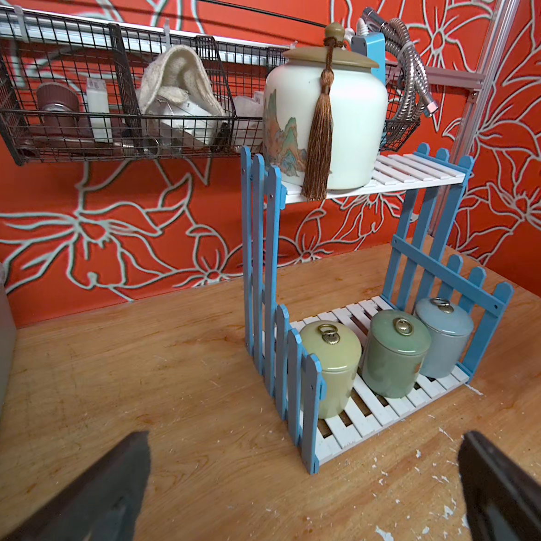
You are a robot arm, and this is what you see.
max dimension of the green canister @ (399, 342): 11.0 centimeters
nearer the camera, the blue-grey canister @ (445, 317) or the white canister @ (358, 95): the white canister
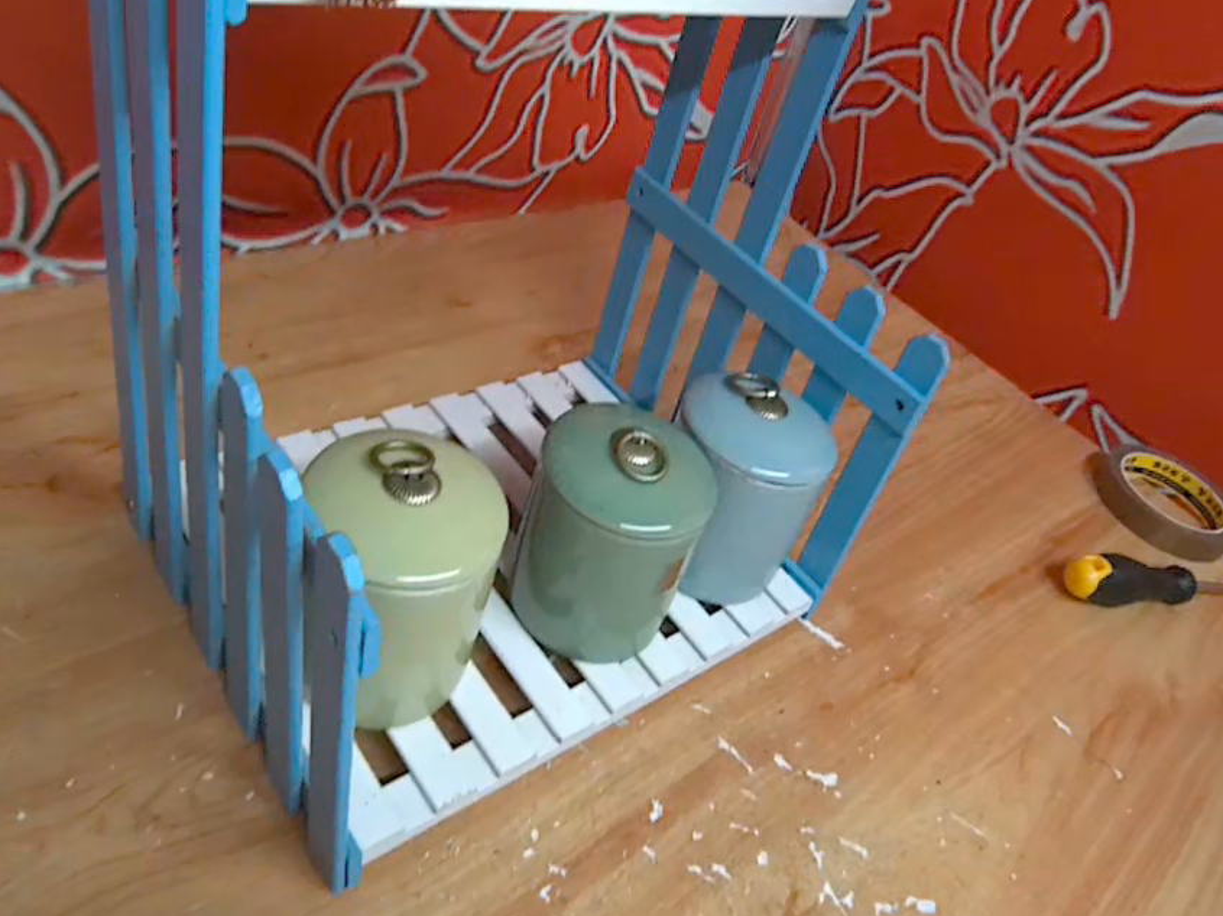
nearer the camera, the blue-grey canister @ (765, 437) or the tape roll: the blue-grey canister
